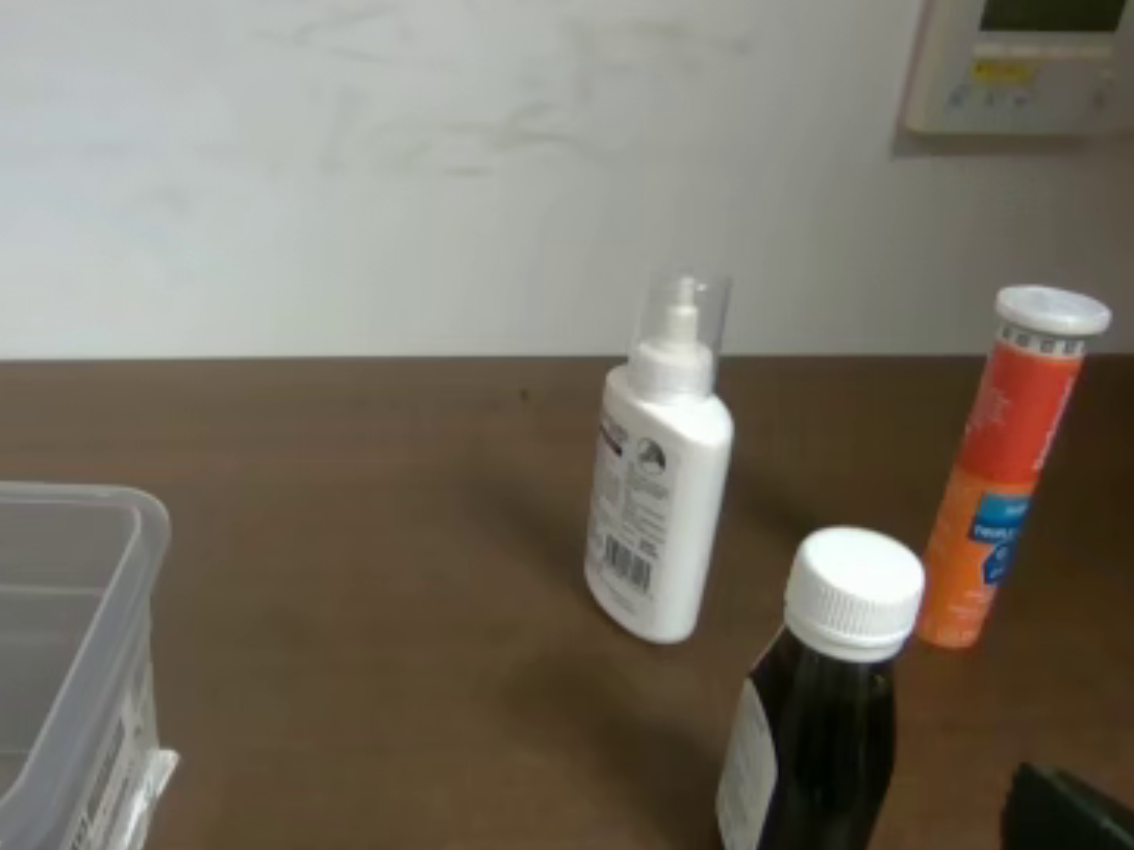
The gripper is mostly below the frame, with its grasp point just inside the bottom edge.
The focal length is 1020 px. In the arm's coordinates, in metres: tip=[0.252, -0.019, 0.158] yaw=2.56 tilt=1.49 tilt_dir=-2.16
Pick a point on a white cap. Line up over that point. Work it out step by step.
White cap: at (854, 592)
Where the gripper would land: below the image
Gap right in the image ~ 0.100 m
Gap up in the image ~ 0.127 m
Image right, in the arm's axes = (cos(yaw), sin(yaw)) = (cos(2.56), sin(2.56)) = (-0.836, 0.549)
Image up, in the arm's axes = (-sin(yaw), cos(yaw)) = (-0.549, -0.836)
Move = gap right * image right + gap up * image up = 0.100 * (-0.836, 0.549) + 0.127 * (-0.549, -0.836) = (-0.153, -0.051) m
New position = tip + move = (0.252, -0.019) + (-0.153, -0.051) = (0.099, -0.070) m
Length of the move = sqrt((-0.153)**2 + (-0.051)**2) = 0.161 m
Lined up already (within 0.02 m)? 0.161 >= 0.02, so no
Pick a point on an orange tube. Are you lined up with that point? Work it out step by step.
Orange tube: at (1001, 470)
Where the gripper would land: below the image
Gap right in the image ~ 0.204 m
Gap up in the image ~ 0.248 m
Image right, in the arm's axes = (cos(yaw), sin(yaw)) = (cos(2.56), sin(2.56)) = (-0.836, 0.549)
Image up, in the arm's axes = (-sin(yaw), cos(yaw)) = (-0.549, -0.836)
Move = gap right * image right + gap up * image up = 0.204 * (-0.836, 0.549) + 0.248 * (-0.549, -0.836) = (-0.307, -0.095) m
New position = tip + move = (0.252, -0.019) + (-0.307, -0.095) = (-0.055, -0.114) m
Length of the move = sqrt((-0.307)**2 + (-0.095)**2) = 0.321 m
Lined up (within 0.02 m)? 0.321 >= 0.02, so no
